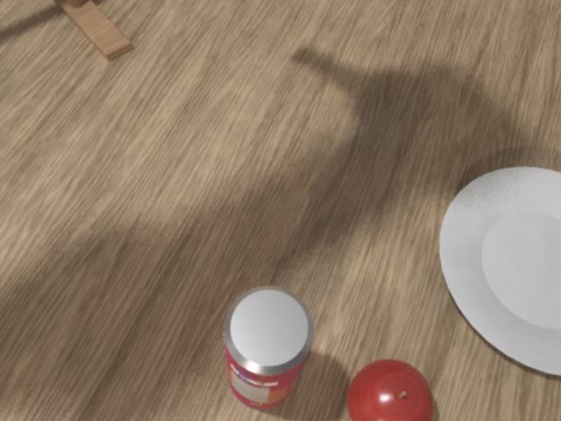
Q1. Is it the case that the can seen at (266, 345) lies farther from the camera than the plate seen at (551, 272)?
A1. nope

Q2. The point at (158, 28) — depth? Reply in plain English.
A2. That's 61 centimeters.

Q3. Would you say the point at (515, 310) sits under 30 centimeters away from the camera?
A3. nope

